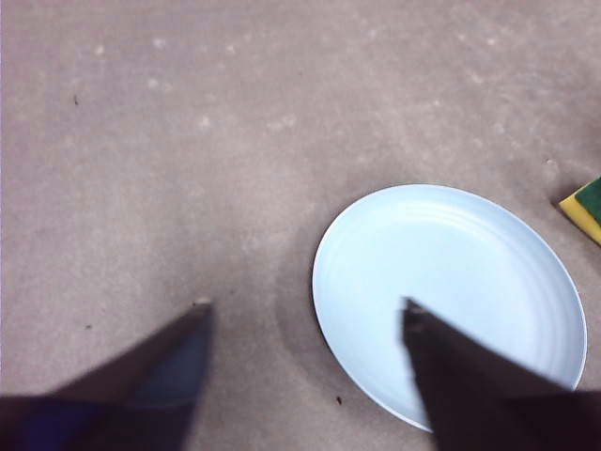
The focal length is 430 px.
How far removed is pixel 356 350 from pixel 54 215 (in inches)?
10.52

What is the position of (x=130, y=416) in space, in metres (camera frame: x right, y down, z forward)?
(-0.033, 0.036, 0.081)

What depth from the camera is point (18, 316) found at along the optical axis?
0.30 metres

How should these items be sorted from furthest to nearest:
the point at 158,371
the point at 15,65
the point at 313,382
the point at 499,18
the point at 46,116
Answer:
the point at 499,18 → the point at 15,65 → the point at 46,116 → the point at 313,382 → the point at 158,371

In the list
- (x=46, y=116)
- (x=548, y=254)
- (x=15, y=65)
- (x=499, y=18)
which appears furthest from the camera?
(x=499, y=18)

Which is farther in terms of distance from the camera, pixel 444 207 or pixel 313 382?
pixel 444 207

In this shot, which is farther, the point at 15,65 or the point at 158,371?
the point at 15,65

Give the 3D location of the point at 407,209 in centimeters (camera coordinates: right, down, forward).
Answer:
(8.8, -1.5, 37.7)

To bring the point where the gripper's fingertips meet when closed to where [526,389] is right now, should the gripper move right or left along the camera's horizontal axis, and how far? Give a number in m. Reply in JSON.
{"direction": "right", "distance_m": 0.040}

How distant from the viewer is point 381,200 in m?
0.37

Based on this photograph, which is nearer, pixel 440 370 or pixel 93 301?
pixel 440 370

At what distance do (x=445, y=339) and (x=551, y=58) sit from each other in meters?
0.59

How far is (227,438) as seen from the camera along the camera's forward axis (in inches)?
10.78

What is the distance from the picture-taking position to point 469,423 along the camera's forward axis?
0.09 m

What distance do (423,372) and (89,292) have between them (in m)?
0.28

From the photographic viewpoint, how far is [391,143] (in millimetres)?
441

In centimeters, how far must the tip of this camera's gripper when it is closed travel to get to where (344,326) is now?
19.4

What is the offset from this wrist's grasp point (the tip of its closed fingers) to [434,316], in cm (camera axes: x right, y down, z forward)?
(3.5, -0.2, -1.6)

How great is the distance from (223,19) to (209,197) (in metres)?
0.28

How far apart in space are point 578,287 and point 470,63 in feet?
1.01

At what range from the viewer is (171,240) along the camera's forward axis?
351 millimetres

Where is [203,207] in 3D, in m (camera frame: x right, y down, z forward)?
(-0.091, -0.017, 0.373)

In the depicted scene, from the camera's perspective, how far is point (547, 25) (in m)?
0.60

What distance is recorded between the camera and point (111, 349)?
0.975 ft

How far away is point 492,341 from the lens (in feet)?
1.06

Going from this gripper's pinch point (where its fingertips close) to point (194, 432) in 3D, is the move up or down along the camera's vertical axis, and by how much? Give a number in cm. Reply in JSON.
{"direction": "down", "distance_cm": 10.5}

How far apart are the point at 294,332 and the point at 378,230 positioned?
0.12 m
